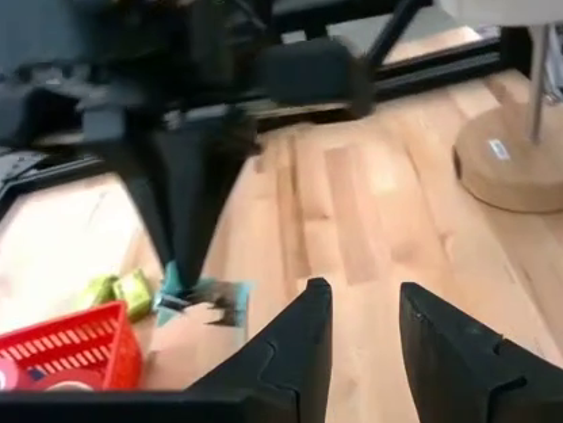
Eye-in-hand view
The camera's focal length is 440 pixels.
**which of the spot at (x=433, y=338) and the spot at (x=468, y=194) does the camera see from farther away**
the spot at (x=468, y=194)

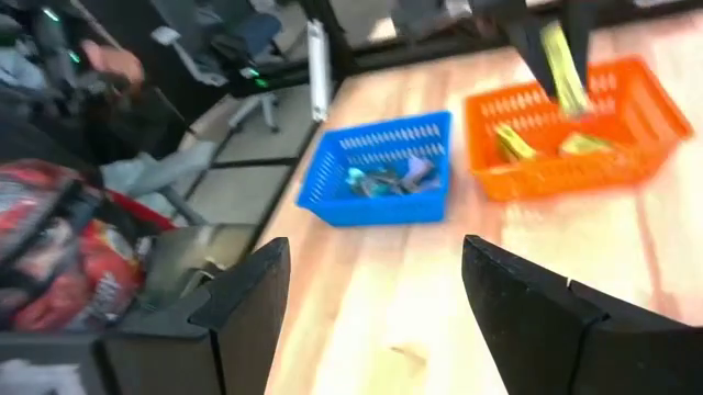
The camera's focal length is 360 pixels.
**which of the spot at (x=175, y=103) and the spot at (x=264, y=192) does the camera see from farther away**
the spot at (x=175, y=103)

